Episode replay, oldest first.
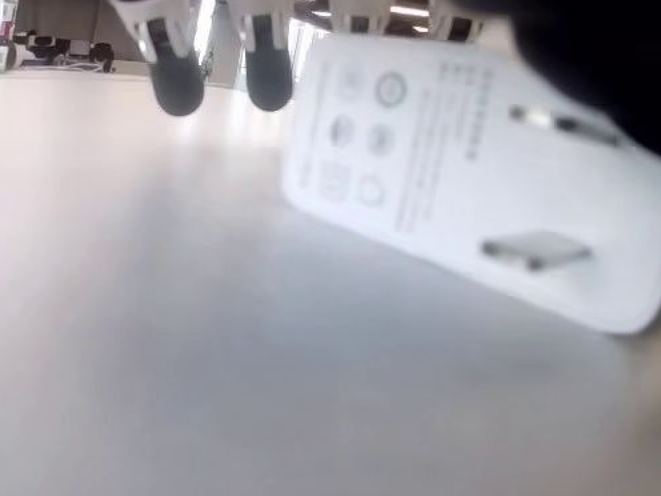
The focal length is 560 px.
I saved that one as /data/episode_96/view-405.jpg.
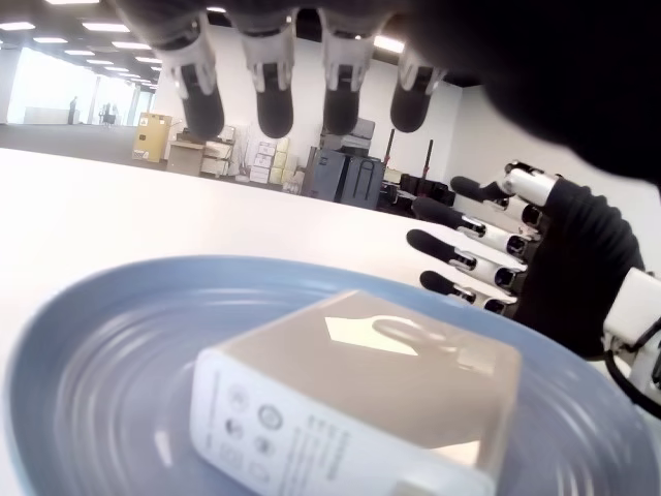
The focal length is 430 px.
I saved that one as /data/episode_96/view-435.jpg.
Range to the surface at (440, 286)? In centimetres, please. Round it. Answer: 25
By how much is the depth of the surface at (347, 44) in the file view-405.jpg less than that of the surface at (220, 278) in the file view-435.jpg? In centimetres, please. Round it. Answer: 10
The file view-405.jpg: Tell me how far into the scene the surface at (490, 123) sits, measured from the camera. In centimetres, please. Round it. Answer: 6
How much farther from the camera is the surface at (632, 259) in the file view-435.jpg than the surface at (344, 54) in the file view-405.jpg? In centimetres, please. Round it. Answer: 9
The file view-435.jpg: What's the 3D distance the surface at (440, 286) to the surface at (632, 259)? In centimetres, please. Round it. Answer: 12
